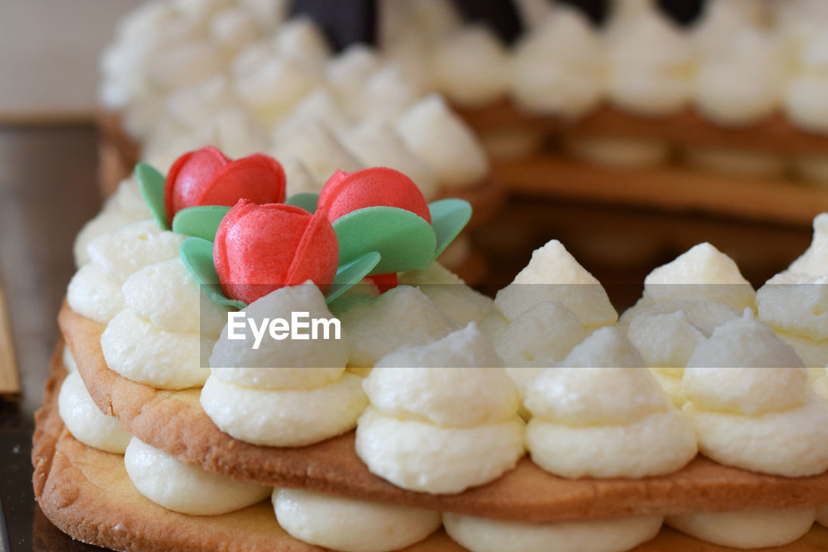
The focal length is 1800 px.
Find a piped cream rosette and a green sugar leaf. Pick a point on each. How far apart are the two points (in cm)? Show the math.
Piped cream rosette: at (549, 538), depth ≈ 33.0 cm
Green sugar leaf: at (386, 238), depth ≈ 35.8 cm
Difference in the image plane ≈ 6.3 cm
Depth difference = 35.8 - 33.0 = 2.8 cm
Total distance = √(difference in the image plane² + depth difference²) = √(6.3² + 2.8²) = 6.9 cm
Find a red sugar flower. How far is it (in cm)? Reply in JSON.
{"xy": [273, 250], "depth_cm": 34.4}
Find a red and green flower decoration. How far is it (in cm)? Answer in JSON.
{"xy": [296, 226], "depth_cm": 34.6}
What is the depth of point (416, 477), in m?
0.322
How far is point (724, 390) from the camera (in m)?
0.327
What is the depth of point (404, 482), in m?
0.322
